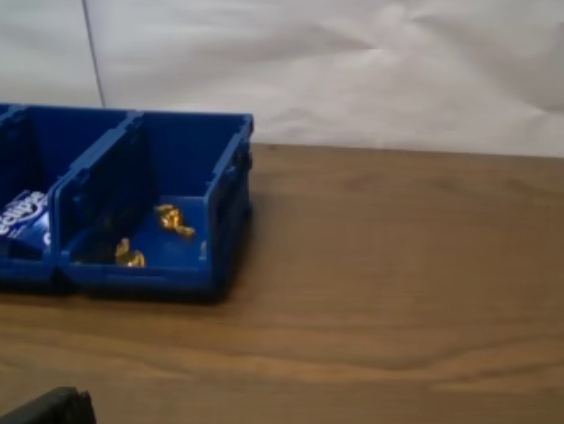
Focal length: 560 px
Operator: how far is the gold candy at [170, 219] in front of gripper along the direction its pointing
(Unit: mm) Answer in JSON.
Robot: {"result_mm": 327}
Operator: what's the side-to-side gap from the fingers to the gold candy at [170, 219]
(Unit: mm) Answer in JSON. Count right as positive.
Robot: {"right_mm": -161}
